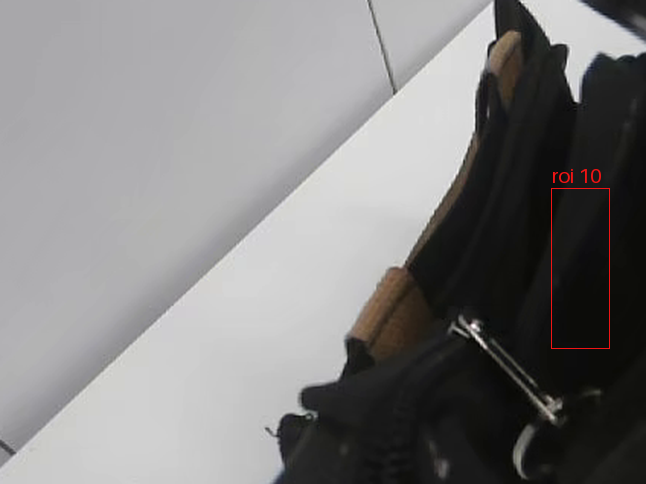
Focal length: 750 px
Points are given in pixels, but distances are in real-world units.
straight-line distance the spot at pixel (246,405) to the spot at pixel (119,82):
20 centimeters
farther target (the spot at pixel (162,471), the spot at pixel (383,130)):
the spot at pixel (383,130)
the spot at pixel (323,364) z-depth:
37 centimeters
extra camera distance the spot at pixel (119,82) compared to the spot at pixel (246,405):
6 centimeters
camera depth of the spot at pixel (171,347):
41 centimeters
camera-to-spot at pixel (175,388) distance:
39 centimeters
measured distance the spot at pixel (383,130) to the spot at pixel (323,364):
18 centimeters
